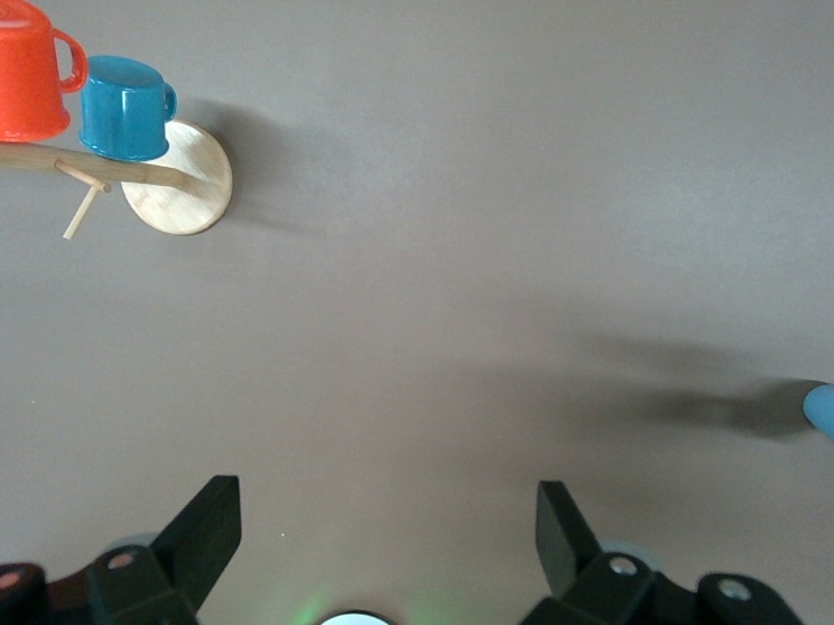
Compute the distance from the fingertips to the orange mug. (in m)
Answer:
The fingertips are 0.360 meters from the orange mug.
Fingertips to the blue cup: how far, in m?
Answer:
roughly 0.442 meters
